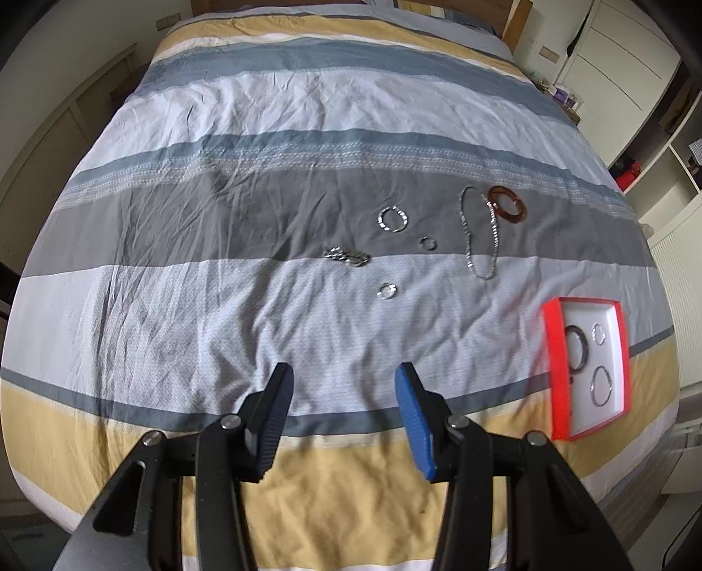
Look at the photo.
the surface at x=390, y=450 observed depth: 9.7in.
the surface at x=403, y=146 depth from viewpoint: 17.2in.
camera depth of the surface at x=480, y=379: 11.3in.
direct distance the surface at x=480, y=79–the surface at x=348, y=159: 29.2in.
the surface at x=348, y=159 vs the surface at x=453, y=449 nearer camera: The surface at x=453, y=449.
